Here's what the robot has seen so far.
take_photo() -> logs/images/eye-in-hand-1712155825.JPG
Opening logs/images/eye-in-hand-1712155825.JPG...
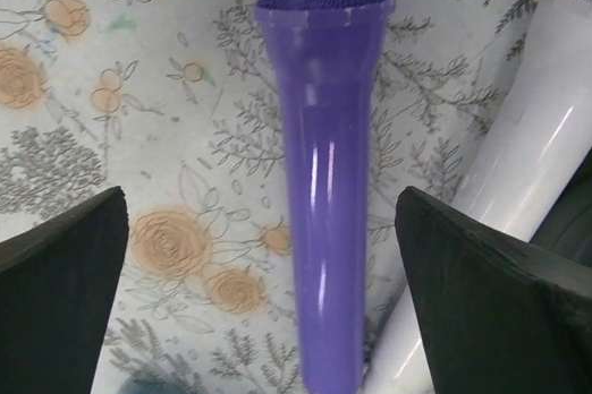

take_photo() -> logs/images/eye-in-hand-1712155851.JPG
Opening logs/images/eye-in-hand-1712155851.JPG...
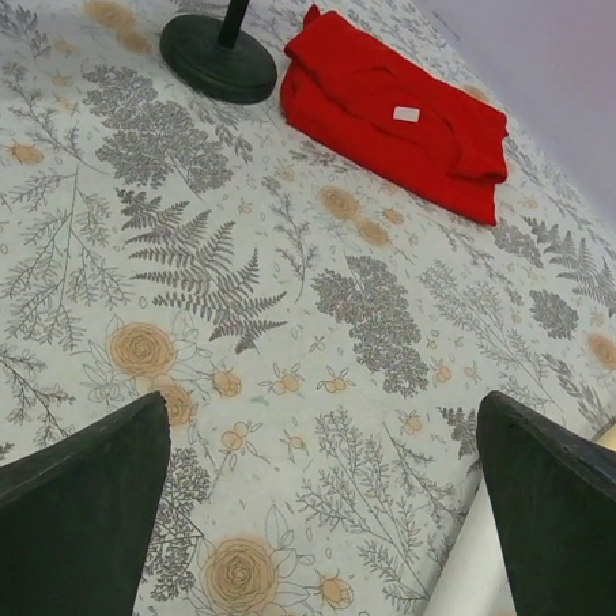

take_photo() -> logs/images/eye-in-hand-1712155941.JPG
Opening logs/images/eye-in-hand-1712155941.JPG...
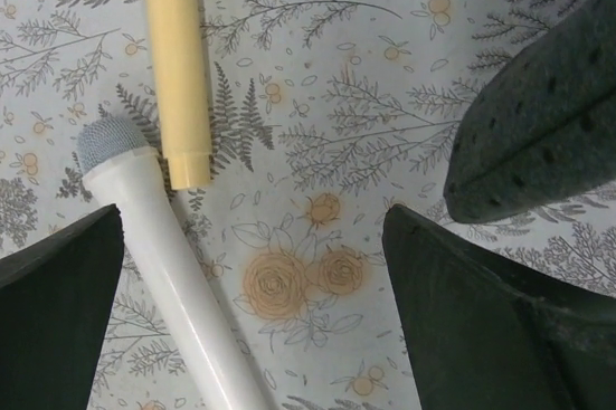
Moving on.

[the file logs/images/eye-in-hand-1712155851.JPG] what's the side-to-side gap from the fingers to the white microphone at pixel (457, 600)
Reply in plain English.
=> Roughly 7.4 cm to the right.
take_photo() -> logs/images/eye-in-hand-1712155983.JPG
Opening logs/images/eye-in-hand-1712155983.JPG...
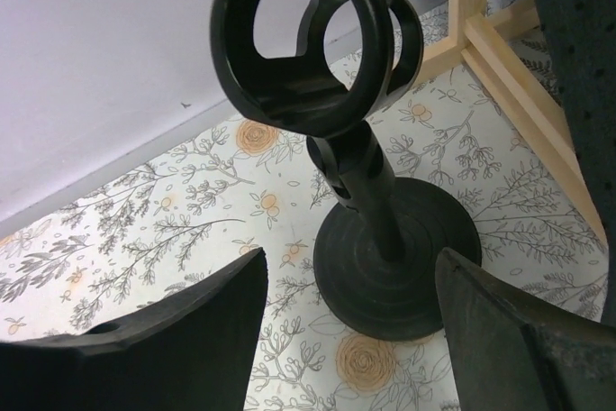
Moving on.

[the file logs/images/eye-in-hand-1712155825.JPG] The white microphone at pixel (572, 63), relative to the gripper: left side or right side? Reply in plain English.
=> Right.
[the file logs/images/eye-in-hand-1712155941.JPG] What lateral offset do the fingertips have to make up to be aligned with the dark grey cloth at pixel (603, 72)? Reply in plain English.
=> 8.4 cm to the right or so.
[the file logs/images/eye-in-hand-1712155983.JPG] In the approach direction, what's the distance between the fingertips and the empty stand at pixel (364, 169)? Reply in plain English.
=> 0.6 cm more.
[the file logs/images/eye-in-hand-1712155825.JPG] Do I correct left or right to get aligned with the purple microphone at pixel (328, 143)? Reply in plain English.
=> For the purple microphone at pixel (328, 143), it's right.
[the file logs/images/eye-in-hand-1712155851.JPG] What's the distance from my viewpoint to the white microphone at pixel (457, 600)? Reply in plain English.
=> About 32.4 cm from the camera.
